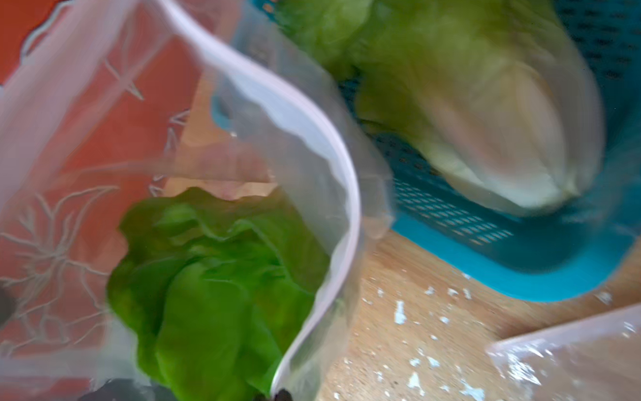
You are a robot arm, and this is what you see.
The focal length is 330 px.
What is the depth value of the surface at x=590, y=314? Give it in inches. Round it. Around 10 inches
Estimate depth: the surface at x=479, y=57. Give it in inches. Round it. Around 9 inches
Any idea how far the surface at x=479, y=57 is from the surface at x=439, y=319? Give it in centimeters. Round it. Around 19 centimeters
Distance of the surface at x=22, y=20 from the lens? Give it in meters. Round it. Around 0.42 meters
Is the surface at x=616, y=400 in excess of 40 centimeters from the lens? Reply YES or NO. NO
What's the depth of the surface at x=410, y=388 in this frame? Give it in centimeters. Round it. Around 29 centimeters
